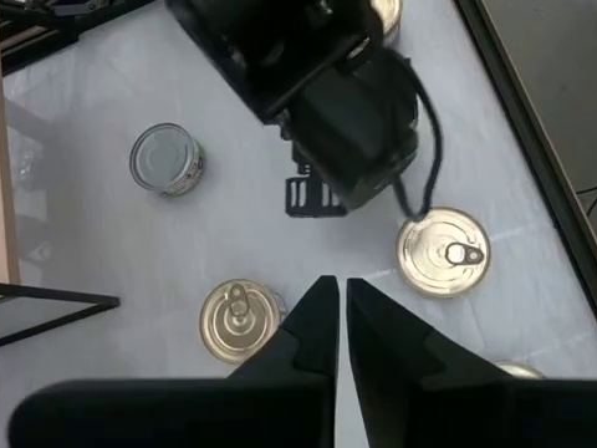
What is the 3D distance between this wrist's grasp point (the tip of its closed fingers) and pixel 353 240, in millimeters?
337

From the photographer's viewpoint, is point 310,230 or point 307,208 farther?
point 310,230

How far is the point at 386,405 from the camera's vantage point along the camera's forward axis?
0.07m

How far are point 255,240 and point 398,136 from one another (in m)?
0.28

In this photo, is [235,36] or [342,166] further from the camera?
[342,166]

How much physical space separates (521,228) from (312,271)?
22.1cm

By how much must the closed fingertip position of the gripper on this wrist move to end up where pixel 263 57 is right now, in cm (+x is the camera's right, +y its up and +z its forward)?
(-3.1, 10.7, 10.5)

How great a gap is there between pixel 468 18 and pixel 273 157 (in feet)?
0.91

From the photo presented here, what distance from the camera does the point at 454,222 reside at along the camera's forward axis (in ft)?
1.24

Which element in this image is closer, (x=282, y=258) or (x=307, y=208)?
(x=307, y=208)

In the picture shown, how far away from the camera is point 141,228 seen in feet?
1.67

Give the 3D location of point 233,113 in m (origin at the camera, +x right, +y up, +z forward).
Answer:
(-0.083, 0.141, 0.517)

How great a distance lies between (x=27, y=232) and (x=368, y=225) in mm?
459

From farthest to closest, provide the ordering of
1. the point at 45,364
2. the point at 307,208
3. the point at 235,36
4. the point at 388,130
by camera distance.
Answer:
the point at 45,364
the point at 307,208
the point at 388,130
the point at 235,36

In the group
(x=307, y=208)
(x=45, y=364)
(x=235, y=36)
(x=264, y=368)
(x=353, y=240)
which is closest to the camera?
(x=264, y=368)

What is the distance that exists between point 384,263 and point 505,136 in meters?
0.19

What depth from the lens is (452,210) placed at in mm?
382

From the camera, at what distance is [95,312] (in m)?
0.49

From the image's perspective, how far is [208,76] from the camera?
0.54 metres

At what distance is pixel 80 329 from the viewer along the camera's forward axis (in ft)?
1.62

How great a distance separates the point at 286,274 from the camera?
45.1 centimetres

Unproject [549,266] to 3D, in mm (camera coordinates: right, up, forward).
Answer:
(247, -42, 389)

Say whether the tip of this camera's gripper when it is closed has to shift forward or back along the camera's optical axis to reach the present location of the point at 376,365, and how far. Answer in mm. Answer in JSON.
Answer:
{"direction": "back", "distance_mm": 33}

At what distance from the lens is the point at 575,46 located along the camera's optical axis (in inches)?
50.42

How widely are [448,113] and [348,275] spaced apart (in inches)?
8.43

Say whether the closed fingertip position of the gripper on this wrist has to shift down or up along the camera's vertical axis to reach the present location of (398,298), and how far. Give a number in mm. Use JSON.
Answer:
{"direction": "down", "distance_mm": 58}

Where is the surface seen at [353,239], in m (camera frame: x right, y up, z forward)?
(0.061, -0.017, 0.443)
